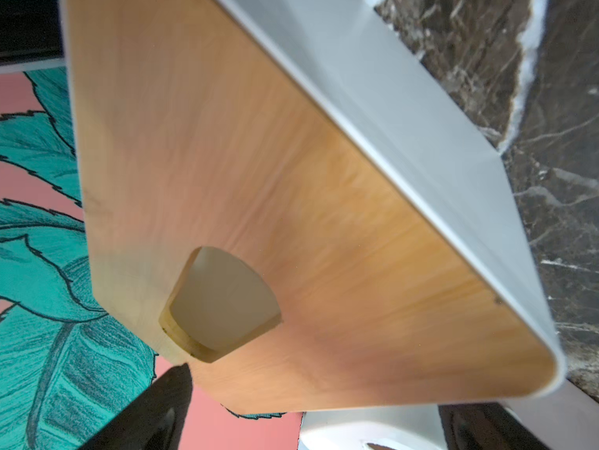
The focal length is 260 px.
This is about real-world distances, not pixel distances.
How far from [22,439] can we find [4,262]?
0.404 ft

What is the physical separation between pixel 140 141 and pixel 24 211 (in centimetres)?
22.2

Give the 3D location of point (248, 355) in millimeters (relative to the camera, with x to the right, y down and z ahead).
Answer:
(-22, 53, 116)

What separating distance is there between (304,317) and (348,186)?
0.046 metres

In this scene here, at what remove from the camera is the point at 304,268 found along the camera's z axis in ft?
0.220

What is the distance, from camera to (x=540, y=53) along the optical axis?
0.094 metres

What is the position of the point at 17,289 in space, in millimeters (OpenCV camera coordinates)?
(-209, 45, 205)

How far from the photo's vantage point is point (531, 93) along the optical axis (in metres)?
0.101

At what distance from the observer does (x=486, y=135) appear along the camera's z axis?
0.381 feet

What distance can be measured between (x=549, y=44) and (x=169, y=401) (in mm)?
171

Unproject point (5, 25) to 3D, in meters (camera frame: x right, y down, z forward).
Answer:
(-0.206, -0.131, 0.197)

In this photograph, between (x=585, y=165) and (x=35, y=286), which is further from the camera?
(x=35, y=286)

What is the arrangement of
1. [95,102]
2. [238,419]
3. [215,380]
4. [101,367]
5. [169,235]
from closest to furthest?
[95,102] < [169,235] < [215,380] < [101,367] < [238,419]

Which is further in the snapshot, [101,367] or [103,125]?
[101,367]

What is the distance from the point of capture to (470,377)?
0.206ft

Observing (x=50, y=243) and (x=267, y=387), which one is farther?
(x=50, y=243)

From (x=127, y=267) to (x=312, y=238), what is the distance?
0.099 m

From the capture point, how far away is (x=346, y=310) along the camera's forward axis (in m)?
0.069

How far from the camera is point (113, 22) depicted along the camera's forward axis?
5.2cm

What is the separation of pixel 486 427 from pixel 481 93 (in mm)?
113

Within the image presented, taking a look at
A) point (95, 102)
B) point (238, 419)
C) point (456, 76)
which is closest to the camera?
point (95, 102)

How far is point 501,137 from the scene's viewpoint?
0.113 meters

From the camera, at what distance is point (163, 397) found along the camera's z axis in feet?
0.258
